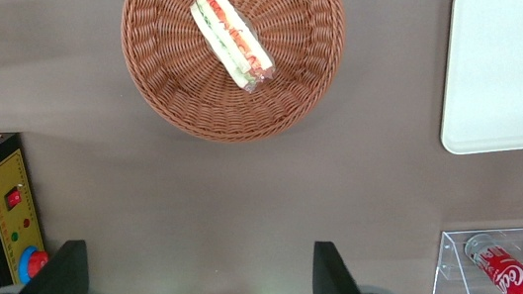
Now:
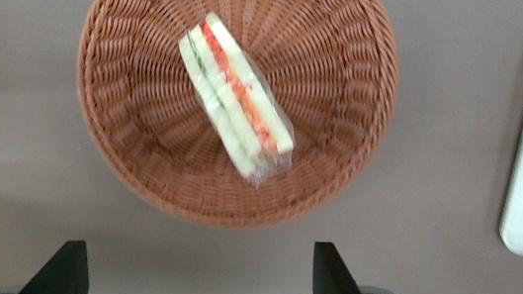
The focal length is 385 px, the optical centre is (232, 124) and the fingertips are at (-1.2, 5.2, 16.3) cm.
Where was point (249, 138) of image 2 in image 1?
[243, 62]
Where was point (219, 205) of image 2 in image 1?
[227, 125]
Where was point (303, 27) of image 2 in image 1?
out of view
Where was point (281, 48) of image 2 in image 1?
[262, 7]
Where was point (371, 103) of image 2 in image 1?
[329, 41]
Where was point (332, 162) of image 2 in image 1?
[305, 88]
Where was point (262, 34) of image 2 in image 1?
out of view
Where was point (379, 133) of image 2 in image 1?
[336, 62]
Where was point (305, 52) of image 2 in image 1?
[280, 9]
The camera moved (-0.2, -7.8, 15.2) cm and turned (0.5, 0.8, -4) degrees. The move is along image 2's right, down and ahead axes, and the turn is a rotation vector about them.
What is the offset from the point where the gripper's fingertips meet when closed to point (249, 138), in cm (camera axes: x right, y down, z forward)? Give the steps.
Match in image 1: (243, 62)
Lens distortion: small
With the camera's turn undone = (243, 62) rotated by (-0.5, -0.8, 4) degrees = (242, 66)
Disparity in y = 66 - 138 = -72 px
Pixels from centre = 66 - 124 = -58 px
Depth = (focal length * move down - pixels from centre * move ahead) / disparity = (385 * (-7.8) - (-58) * 15.2) / (-72) = (-3003 - (-881.6)) / (-72) = -2121.4 / (-72) = 29.5 cm
Right of the camera = (x - centre x) * depth / focal length = (249 - 232) * 29.5 / 385 = 1.3 cm
Down from the camera = (y - centre y) * depth / focal length = (138 - 124) * 29.5 / 385 = 1.1 cm
Offset = (right, down, depth) - fingertips = (1.3, 1.1, 29.5) - (-1.2, 5.2, 16.3) = (2.5, -4.1, 13.2) cm
Between the fingers? no
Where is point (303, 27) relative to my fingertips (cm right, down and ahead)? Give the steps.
Match in image 1: out of view, so can't triangulate
Depth by eye ≈ 37.1 cm
Right of the camera = (x - centre x) * depth / focal length = (303 - 232) * 37.1 / 385 = 6.8 cm
Down from the camera = (y - centre y) * depth / focal length = (27 - 124) * 37.1 / 385 = -9.3 cm
Offset = (right, down, depth) - fingertips = (6.8, -9.3, 37.1) - (-1.2, 5.2, 16.3) = (8.0, -14.5, 20.8) cm
Between the fingers? no
